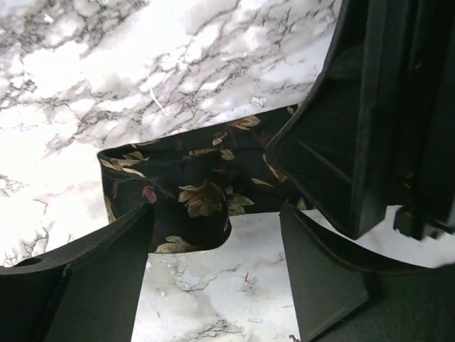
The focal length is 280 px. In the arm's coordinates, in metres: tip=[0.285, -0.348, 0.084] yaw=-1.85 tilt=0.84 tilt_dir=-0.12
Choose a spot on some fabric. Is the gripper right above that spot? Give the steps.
Fabric: pixel (202, 176)
Where the gripper would land: (221, 206)
Offset right in the image: about -0.009 m
Offset up in the image: about 0.018 m
Image right, in the arm's axes = (cos(yaw), sin(yaw)) = (cos(-1.85), sin(-1.85)) = (-0.276, -0.961)
Image up, in the arm's axes = (-sin(yaw), cos(yaw)) = (0.961, -0.276)
Move = offset right * image right + offset up * image up = -0.009 * (-0.276, -0.961) + 0.018 * (0.961, -0.276) = (0.020, 0.004) m
New position = tip + move = (0.285, -0.348) + (0.020, 0.004) = (0.305, -0.344) m
Length of the move = sqrt(0.020^2 + 0.004^2) = 0.02040 m
Lined up (within 0.02 m)? 0.02040 >= 0.02, so no
